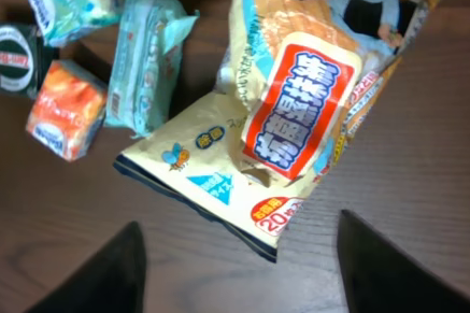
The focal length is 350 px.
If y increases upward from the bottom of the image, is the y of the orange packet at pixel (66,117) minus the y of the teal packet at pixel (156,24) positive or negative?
negative
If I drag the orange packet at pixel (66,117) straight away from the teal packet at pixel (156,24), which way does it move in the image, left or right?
left
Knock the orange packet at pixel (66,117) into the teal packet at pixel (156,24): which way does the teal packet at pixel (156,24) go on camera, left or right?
right
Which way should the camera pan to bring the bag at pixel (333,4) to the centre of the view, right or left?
right
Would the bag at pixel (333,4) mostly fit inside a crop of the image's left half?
no
